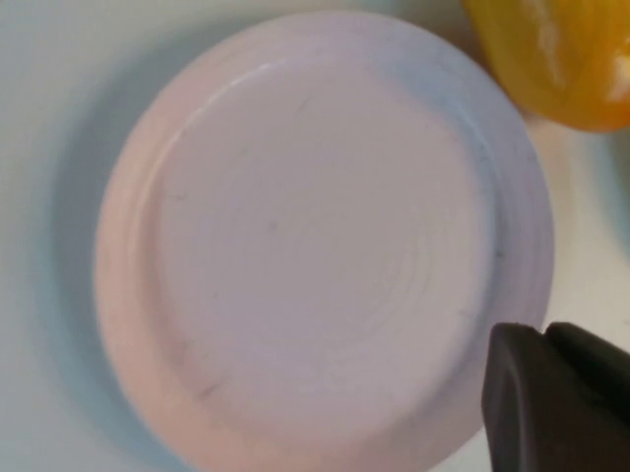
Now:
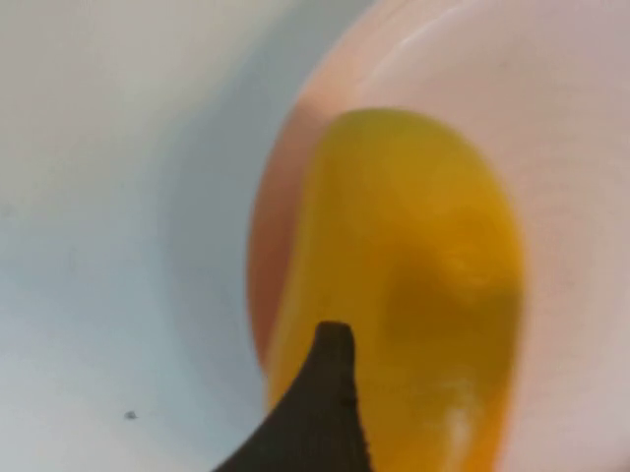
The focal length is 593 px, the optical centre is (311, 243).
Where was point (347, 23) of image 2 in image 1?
[204, 63]
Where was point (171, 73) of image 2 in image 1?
[60, 80]
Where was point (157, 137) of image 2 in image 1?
[39, 128]
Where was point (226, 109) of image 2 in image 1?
[103, 113]
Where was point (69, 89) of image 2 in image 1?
out of view
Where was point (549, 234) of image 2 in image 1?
[343, 230]
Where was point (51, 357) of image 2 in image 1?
out of view
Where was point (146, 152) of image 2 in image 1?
[27, 139]
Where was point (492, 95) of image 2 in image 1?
[305, 127]
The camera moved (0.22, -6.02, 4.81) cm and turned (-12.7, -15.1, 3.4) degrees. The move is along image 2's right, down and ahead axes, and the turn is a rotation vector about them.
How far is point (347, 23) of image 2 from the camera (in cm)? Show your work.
In image 1: (204, 63)
Lens distortion: small
With the camera's turn undone = (204, 63) rotated by (12.7, 15.1, -3.4) degrees = (344, -87)
Disparity in y = -87 − 23 = -110 px
Pixels from centre = -87 − 243 = -330 px
Depth = (focal length × move down − pixels from centre × move ahead) ÷ disparity = (593 × (-6.02) − (-330) × 4.81) ÷ (-110) = (-3569.86 − (-1587.3)) ÷ (-110) = -1982.56 ÷ (-110) = 18.0 cm
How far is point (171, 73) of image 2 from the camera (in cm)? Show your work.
In image 1: (60, 80)
Lens distortion: small
With the camera's turn undone = (60, 80) rotated by (12.7, 15.1, -3.4) degrees = (204, -43)
Disparity in y = -43 − 73 = -116 px
Pixels from centre = -43 − 243 = -286 px
Depth = (focal length × move down − pixels from centre × move ahead) ÷ disparity = (593 × (-6.02) − (-286) × 4.81) ÷ (-116) = (-3569.86 − (-1375.66)) ÷ (-116) = -2194.2 ÷ (-116) = 18.9 cm
